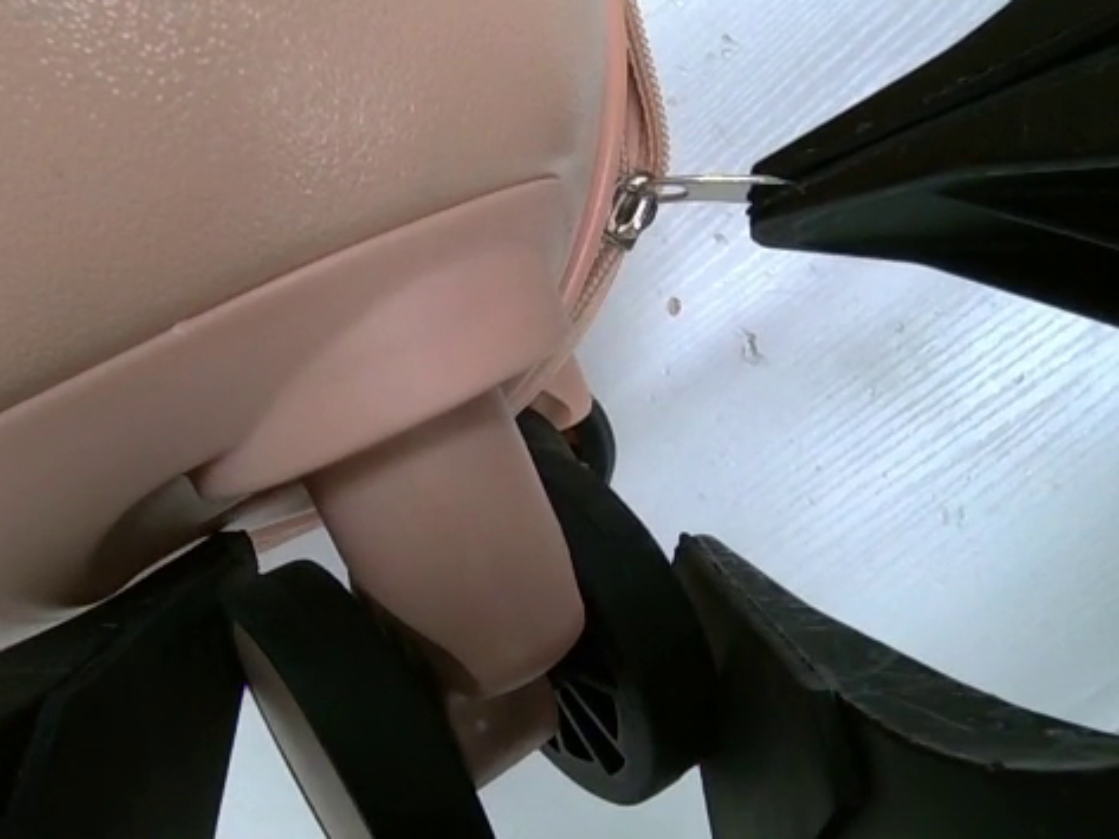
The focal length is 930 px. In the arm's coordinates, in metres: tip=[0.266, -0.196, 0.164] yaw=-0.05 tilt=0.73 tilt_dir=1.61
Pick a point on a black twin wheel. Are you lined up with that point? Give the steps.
Black twin wheel: at (379, 778)
Where the gripper would land, going straight down: (464, 551)
Gap right in the image ≈ -0.002 m
Gap up in the image ≈ -0.010 m
Image right, in the arm's axes = (cos(yaw), sin(yaw)) = (cos(-0.05), sin(-0.05)) = (0.999, -0.050)
Image up, in the arm's axes = (-sin(yaw), cos(yaw)) = (0.050, 0.999)
Move = gap right × image right + gap up × image up = -0.002 × (0.999, -0.050) + (-0.010) × (0.050, 0.999) = (-0.002, -0.010) m
New position = tip + move = (0.266, -0.196) + (-0.002, -0.010) = (0.264, -0.206) m
Length of the move = √((-0.002)² + (-0.010)²) = 0.010 m
Lined up (within 0.02 m)? 0.010 < 0.02, so yes
